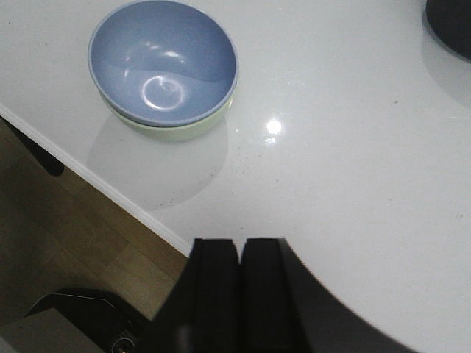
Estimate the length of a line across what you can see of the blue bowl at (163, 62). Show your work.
Actual size ≈ 12.9 cm
Opposite edges: (88, 63), (237, 63)
Size in the image = 237 − 88 = 149 px
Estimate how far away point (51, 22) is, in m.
0.45
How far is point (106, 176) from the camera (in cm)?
35.4
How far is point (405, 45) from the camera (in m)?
0.43
